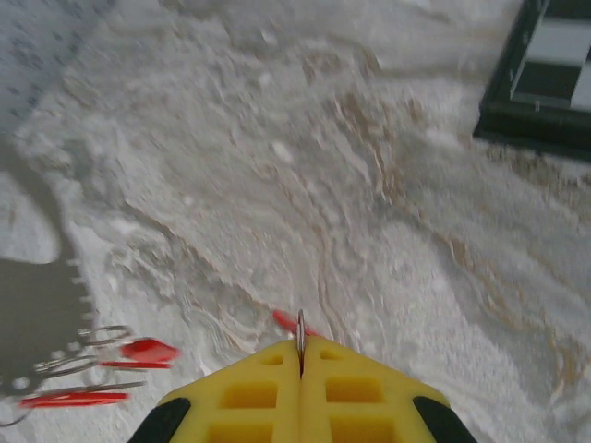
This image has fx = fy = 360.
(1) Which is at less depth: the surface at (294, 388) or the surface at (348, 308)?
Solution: The surface at (294, 388)
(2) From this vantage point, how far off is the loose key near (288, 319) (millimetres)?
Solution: 306 millimetres
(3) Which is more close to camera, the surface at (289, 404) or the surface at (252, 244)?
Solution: The surface at (289, 404)
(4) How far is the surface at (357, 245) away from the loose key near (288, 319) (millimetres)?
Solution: 87 millimetres
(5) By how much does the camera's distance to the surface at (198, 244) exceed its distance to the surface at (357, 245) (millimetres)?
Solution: 50 millimetres
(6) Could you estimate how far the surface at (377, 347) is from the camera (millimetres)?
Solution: 278 millimetres
